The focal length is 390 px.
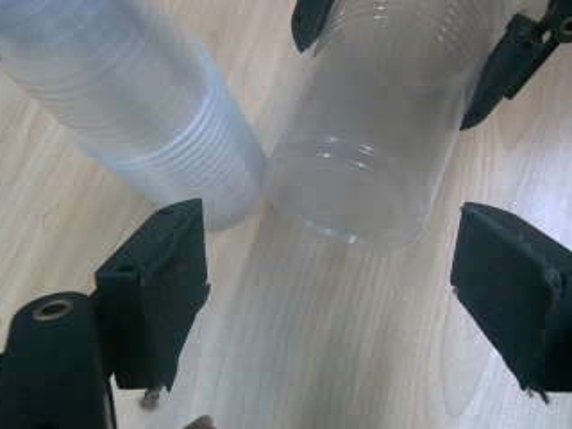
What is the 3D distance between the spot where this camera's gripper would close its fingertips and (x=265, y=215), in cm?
12.8

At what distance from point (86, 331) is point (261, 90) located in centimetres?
23.8

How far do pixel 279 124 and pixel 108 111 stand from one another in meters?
0.14

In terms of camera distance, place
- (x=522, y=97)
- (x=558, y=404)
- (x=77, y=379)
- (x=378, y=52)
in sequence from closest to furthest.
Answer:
(x=77, y=379) → (x=378, y=52) → (x=558, y=404) → (x=522, y=97)

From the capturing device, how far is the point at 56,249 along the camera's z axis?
268 millimetres

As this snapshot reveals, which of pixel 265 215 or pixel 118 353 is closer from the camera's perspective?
pixel 118 353

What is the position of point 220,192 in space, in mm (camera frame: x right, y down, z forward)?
(-34, -12, 206)

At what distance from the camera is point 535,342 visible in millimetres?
71

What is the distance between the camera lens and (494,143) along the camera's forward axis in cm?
22.0

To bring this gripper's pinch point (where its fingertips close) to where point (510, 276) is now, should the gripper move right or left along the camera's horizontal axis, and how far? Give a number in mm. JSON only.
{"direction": "right", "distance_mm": 34}

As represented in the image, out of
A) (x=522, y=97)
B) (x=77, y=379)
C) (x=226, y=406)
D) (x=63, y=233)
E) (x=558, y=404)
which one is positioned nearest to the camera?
(x=77, y=379)

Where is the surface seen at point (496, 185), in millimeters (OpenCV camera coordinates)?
(117, -16, 212)

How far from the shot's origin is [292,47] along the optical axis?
281mm

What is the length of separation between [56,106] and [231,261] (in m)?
0.13

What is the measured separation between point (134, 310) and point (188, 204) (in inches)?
1.42

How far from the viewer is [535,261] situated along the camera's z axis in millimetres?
71

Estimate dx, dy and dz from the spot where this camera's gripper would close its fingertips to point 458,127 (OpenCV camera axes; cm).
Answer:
(5.0, -3.9, 2.6)

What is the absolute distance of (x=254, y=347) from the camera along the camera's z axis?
213 mm

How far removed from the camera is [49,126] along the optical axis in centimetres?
31.2

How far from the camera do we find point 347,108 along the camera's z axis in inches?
4.63

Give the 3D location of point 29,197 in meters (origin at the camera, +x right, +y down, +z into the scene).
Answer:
(-0.190, -0.013, 0.290)

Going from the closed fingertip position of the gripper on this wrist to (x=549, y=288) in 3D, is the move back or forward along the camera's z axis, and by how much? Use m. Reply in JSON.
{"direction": "back", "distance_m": 0.046}

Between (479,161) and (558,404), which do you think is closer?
(558,404)

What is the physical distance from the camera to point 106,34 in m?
0.12

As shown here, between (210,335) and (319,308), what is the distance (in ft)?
0.21

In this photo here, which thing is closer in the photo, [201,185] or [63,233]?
[201,185]
